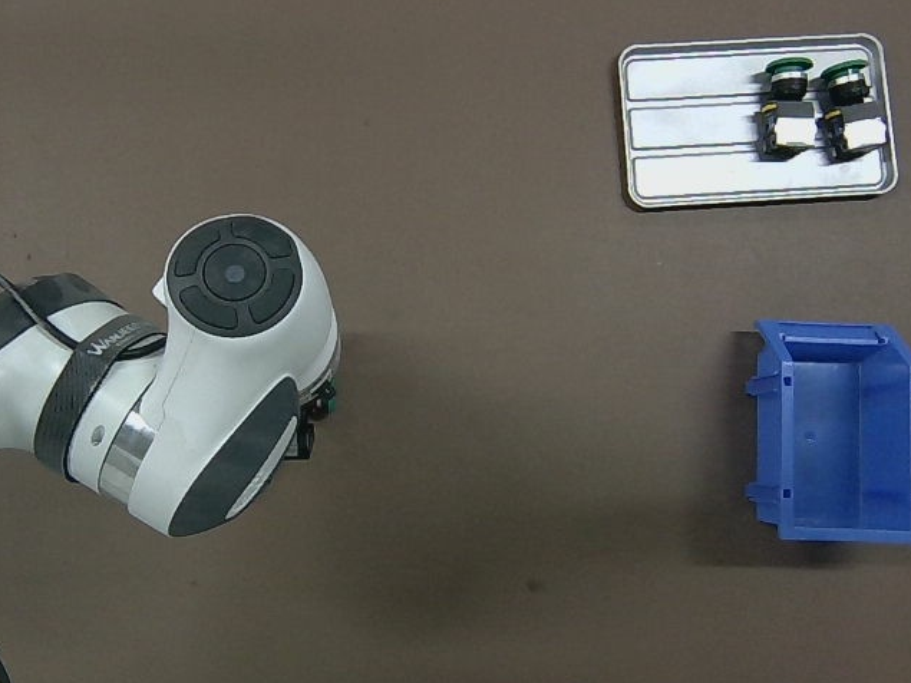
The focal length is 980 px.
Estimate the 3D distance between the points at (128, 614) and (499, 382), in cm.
37.5
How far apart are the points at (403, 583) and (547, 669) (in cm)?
14.2
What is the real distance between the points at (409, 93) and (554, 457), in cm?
34.5
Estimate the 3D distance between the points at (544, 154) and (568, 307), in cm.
14.0
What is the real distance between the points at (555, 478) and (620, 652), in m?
0.156
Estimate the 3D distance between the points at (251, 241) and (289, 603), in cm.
42.7
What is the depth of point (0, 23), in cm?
88.0
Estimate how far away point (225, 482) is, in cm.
52.1
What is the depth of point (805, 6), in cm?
88.3
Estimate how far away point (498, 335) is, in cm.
85.5
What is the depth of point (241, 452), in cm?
52.2
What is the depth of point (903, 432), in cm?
79.3
